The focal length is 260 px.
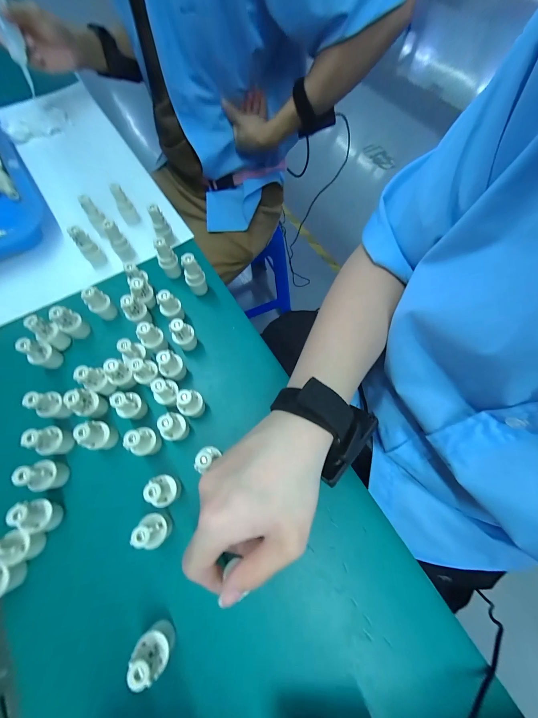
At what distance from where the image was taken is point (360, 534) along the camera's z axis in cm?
23.2

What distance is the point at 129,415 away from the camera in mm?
252

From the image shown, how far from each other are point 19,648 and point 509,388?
412 millimetres

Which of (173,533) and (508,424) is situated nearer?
(508,424)

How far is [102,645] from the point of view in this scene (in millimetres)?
207

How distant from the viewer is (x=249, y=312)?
1007mm

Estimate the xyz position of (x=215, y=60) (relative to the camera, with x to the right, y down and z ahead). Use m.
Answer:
(-0.086, -0.481, 0.423)

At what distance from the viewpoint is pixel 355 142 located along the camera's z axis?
1434mm

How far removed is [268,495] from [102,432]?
0.580 feet

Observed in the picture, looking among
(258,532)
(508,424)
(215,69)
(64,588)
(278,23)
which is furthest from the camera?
(215,69)

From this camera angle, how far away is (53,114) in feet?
1.567

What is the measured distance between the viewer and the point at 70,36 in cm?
45.9

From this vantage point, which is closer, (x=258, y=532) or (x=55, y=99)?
(x=258, y=532)

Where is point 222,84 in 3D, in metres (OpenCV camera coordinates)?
(-0.080, -0.477, 0.455)

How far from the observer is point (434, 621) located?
20.9 cm

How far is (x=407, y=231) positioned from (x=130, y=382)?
11.87 inches

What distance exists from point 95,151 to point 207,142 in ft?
0.670

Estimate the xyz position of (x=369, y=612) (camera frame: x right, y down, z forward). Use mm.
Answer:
(80, 202, 209)

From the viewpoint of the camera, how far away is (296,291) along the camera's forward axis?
1.074 m

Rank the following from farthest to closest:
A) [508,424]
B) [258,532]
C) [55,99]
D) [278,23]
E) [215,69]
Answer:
1. [55,99]
2. [215,69]
3. [278,23]
4. [508,424]
5. [258,532]

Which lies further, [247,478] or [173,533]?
[173,533]

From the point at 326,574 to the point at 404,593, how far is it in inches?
2.52

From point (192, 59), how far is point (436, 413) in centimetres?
63.2
